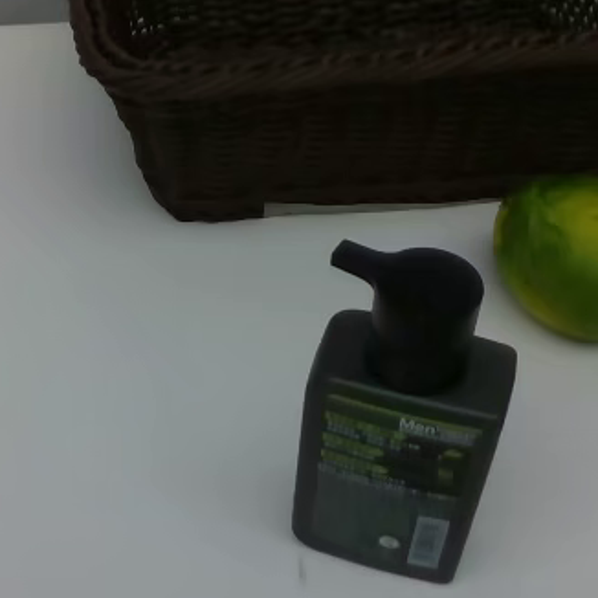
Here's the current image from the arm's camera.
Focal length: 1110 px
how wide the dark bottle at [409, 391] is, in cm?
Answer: 6.1
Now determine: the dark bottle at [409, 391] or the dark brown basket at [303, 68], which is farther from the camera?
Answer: dark brown basket
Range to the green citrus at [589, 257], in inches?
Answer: 18.1
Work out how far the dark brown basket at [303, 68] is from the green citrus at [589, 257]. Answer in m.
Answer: 0.141
